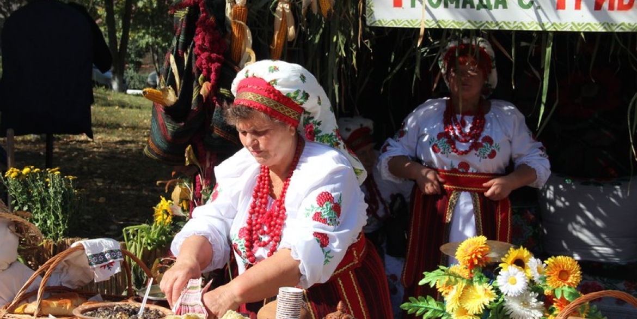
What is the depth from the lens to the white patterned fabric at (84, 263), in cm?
285.4
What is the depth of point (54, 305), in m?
2.64
